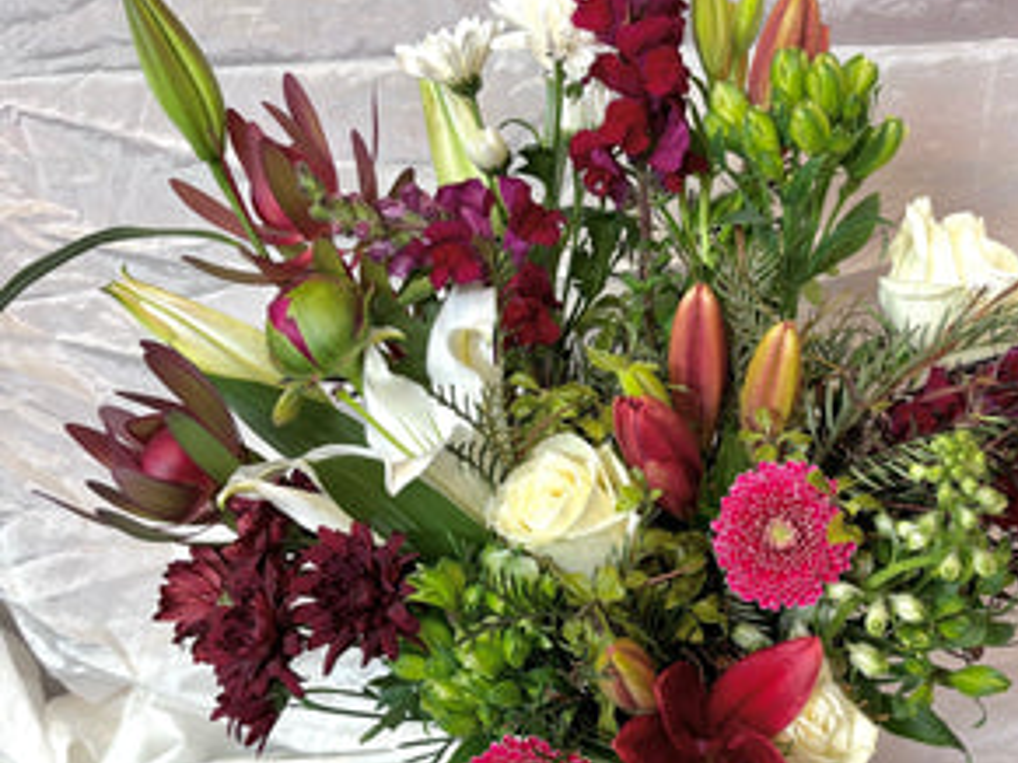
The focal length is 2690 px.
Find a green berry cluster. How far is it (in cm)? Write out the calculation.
Position in the image: (925, 589)
Opposite edges: (897, 729), (963, 428)
Size in pixels = √((963 − 897)² + (729 − 428)²) = 308 px
Actual size ≈ 16.9 cm
Distance = focal length × actual size ÷ size in pixels = 2690 × 16.9 ÷ 308 = 147.6 cm
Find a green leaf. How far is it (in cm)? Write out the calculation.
Position in the image: (355, 474)
Opposite edges: (215, 376), (467, 551)
Size in pixels = √((467 − 215)² + (551 − 376)²) = 307 px
Actual size ≈ 17.5 cm
Distance = focal length × actual size ÷ size in pixels = 2690 × 17.5 ÷ 307 = 153.3 cm
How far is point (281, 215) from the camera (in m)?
1.570
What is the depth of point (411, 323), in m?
1.541
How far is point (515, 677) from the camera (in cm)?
147.9
